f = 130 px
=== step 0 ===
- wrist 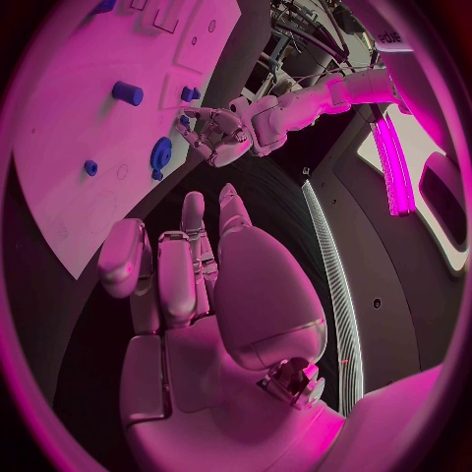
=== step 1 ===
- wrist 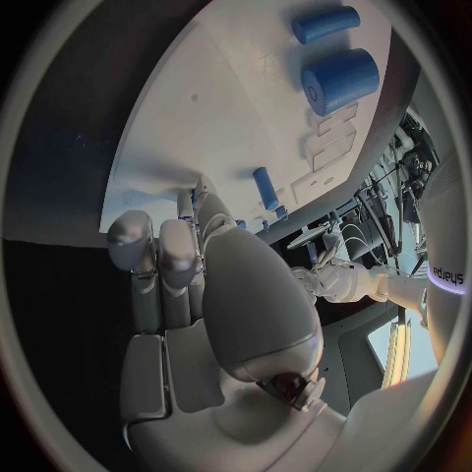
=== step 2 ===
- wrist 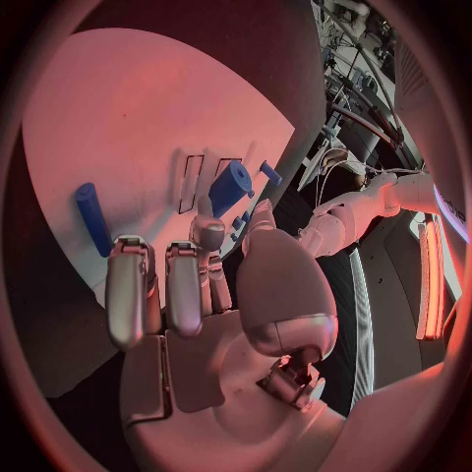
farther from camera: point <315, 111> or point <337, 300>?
point <337, 300>
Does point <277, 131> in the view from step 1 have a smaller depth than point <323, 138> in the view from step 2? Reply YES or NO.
YES
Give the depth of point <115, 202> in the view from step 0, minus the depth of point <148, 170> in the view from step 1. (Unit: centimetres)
8 centimetres
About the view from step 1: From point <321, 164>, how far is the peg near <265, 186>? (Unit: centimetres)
10 centimetres
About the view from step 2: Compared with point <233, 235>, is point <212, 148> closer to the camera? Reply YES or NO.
YES
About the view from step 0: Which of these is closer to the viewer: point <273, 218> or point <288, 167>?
point <273, 218>
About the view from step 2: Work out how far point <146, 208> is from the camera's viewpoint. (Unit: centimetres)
11 centimetres
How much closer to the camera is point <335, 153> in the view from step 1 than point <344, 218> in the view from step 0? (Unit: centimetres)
146 centimetres
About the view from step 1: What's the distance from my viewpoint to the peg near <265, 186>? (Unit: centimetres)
13 centimetres
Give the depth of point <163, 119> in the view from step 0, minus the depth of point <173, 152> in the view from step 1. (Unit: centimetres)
10 centimetres
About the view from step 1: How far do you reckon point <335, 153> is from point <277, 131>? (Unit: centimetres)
10 centimetres
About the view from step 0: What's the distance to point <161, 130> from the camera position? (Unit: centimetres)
21 centimetres
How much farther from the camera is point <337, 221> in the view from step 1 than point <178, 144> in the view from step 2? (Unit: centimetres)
105 centimetres
